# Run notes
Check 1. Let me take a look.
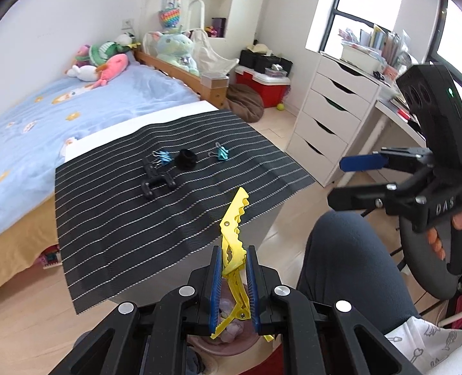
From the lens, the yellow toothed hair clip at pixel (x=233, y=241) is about 11.9 cm away.
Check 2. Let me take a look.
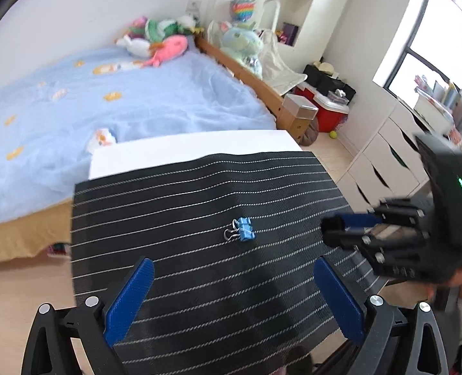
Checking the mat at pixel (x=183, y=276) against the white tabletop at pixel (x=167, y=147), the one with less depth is the mat.
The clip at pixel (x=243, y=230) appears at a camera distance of 22.1 cm.
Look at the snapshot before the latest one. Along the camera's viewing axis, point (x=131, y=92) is 70.2 cm out.
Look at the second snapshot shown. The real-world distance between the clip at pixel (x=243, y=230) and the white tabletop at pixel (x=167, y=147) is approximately 18.5 cm.
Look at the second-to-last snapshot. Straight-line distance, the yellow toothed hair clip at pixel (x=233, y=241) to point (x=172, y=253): 13.5 cm.
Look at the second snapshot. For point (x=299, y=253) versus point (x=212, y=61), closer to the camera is point (x=299, y=253).
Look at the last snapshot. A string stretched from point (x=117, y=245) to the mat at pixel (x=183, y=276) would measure 8.4 cm.
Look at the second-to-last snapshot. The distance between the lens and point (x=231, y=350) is 36.1 cm.
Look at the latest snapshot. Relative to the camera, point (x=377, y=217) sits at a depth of 16.7 cm.
